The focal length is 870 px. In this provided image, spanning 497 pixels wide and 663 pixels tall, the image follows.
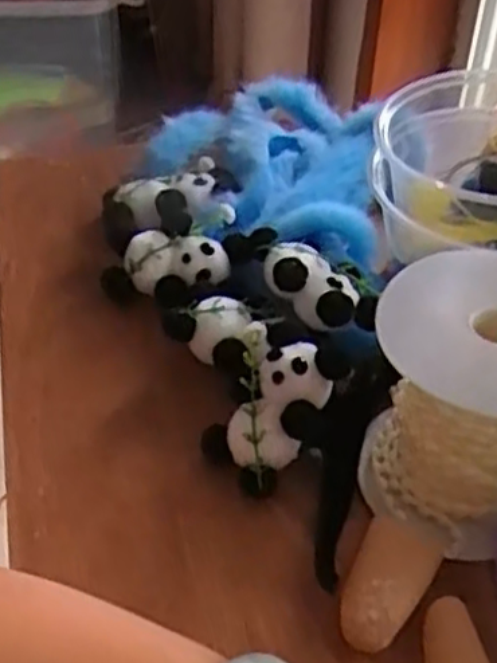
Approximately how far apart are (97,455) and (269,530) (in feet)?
0.252

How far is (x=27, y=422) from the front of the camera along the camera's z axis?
1.185ft

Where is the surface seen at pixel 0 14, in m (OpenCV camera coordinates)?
(-0.365, -0.468, 1.347)

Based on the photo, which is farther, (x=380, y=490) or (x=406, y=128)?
(x=406, y=128)

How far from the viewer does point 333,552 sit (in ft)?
1.029

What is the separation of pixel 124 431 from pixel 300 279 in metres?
0.097

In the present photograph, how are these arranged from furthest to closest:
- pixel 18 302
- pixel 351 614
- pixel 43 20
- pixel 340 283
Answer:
pixel 43 20 → pixel 18 302 → pixel 340 283 → pixel 351 614

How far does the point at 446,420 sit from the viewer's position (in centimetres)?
28.7

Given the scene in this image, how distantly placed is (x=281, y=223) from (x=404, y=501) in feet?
0.479

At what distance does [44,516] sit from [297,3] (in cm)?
111.1

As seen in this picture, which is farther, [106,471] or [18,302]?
[18,302]

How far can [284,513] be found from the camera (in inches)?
12.95

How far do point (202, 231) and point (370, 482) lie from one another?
14.4cm

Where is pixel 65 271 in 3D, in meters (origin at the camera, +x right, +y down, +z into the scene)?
(-0.085, -0.027, 0.415)

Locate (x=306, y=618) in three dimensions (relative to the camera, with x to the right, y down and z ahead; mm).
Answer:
(21, 103, 306)

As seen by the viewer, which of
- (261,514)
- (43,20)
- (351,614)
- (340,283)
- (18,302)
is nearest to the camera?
(351,614)

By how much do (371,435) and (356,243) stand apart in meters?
0.107

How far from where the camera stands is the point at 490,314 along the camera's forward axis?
0.289 metres

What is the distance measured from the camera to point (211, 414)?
349mm

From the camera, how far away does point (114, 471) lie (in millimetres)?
347

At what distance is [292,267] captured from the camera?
37.1 cm

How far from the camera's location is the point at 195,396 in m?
0.360

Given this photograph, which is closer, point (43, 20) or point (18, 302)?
point (18, 302)
